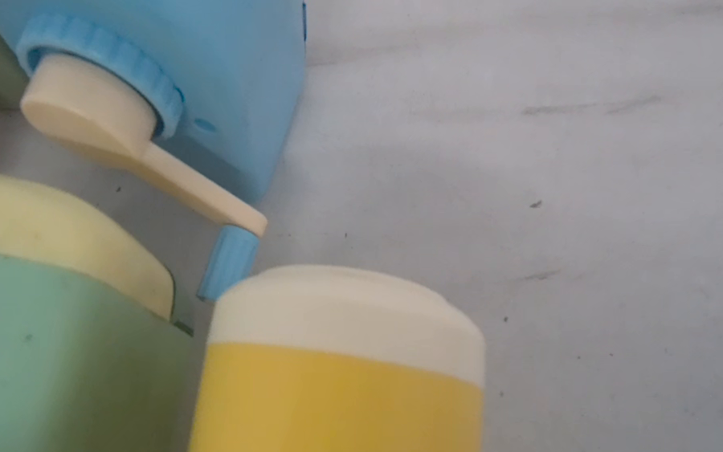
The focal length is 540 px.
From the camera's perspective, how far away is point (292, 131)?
0.576 feet

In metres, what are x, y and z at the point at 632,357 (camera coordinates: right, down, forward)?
(0.077, 0.036, 0.162)

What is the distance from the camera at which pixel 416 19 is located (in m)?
0.19

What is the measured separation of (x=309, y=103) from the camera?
0.18 metres

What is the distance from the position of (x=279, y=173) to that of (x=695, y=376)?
0.13 meters

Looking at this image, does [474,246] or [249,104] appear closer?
[249,104]

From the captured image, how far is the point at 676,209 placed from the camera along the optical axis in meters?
0.18

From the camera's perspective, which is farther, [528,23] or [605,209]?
[528,23]

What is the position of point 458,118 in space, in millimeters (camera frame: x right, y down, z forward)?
(30, -32, 182)

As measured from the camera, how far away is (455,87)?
0.609 ft

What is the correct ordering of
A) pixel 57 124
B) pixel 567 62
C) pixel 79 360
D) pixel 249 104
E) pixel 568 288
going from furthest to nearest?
pixel 567 62, pixel 568 288, pixel 249 104, pixel 57 124, pixel 79 360

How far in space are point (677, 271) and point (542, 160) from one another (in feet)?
0.16

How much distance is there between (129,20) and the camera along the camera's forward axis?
9.7 cm

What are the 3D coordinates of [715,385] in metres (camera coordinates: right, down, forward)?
(0.099, 0.043, 0.162)

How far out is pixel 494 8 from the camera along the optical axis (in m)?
0.20

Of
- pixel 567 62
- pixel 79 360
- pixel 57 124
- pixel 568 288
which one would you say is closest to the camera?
pixel 79 360

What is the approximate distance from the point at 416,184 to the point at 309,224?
3.6cm

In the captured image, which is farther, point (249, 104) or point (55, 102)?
point (249, 104)

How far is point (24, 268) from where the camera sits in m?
0.08

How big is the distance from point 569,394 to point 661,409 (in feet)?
0.08

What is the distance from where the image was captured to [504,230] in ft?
0.56

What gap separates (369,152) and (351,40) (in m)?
0.04

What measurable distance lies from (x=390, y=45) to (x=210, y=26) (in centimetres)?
9.4
